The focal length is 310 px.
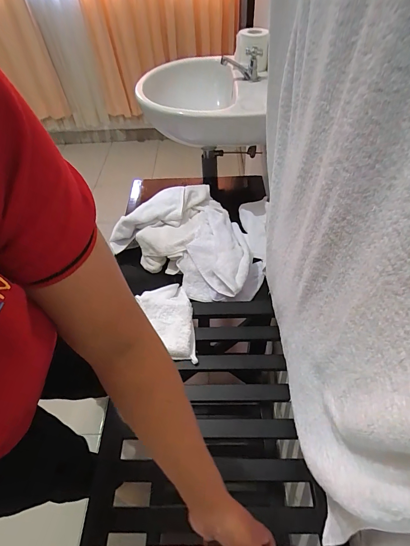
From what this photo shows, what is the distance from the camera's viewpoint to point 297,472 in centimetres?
51.0

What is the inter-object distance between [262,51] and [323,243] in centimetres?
72.4

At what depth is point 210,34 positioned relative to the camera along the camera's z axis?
75.68 inches

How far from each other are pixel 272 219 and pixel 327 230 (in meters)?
0.31

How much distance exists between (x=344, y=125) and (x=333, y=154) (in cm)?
3.2

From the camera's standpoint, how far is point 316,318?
0.43 meters

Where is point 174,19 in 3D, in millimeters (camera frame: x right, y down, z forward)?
(-190, -1583, 1911)

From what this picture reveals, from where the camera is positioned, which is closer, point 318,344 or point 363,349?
point 363,349

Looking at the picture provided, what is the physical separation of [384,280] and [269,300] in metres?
0.46

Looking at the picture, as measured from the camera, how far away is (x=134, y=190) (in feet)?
3.85

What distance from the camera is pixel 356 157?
0.906 feet

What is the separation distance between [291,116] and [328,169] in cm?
23.2

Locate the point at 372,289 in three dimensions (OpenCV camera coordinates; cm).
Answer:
(15.3, 1.5, 28.0)

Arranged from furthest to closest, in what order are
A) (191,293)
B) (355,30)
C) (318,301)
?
(191,293) > (318,301) > (355,30)

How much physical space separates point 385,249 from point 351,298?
8.3 centimetres

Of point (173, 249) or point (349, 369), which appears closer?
point (349, 369)

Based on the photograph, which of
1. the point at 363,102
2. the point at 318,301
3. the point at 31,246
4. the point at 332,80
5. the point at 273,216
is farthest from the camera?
the point at 273,216

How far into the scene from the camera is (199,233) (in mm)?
829

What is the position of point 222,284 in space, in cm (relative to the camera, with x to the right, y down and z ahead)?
(4.4, 3.0, 77.0)

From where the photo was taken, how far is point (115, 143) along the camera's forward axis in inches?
100.78

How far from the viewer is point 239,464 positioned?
0.52m

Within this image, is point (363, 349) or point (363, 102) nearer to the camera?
point (363, 102)

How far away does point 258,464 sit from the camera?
1.708ft
